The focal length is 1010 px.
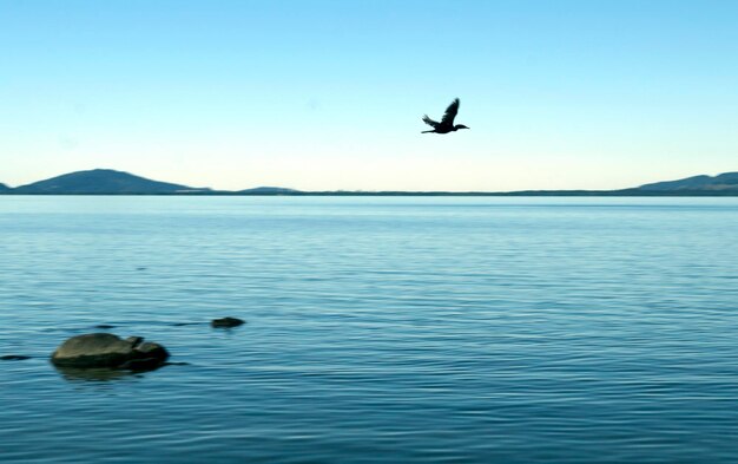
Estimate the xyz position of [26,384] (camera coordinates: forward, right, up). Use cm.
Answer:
(3116, -1054, -468)

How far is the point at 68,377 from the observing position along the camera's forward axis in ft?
107

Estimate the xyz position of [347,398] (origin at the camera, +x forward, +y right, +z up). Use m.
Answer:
(28.97, -0.62, -4.76)

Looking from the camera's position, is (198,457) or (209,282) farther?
(209,282)

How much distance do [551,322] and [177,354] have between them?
17339 mm

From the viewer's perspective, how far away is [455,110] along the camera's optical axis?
37781 millimetres

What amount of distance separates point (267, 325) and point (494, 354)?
1262 centimetres

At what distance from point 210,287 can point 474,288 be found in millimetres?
16540

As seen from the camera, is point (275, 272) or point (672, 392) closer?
point (672, 392)

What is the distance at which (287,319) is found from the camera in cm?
4716

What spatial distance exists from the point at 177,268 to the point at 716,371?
2074 inches

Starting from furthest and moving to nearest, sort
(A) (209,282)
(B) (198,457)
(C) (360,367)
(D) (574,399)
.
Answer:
(A) (209,282), (C) (360,367), (D) (574,399), (B) (198,457)

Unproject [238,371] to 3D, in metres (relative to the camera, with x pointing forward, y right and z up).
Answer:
(33.56, -4.32, -4.61)

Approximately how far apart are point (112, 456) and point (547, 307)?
105 feet

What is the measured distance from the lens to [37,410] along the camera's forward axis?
27.7 meters

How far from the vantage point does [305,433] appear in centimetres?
2502

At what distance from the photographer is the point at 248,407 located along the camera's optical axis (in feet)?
91.2

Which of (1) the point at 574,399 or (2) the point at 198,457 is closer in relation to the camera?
(2) the point at 198,457

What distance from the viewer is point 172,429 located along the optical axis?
83.7 ft

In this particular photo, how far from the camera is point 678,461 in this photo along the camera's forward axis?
73.7 ft

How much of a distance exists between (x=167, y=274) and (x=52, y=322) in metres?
26.4

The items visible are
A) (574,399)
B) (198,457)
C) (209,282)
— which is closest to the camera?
(198,457)

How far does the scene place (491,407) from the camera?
2758 cm
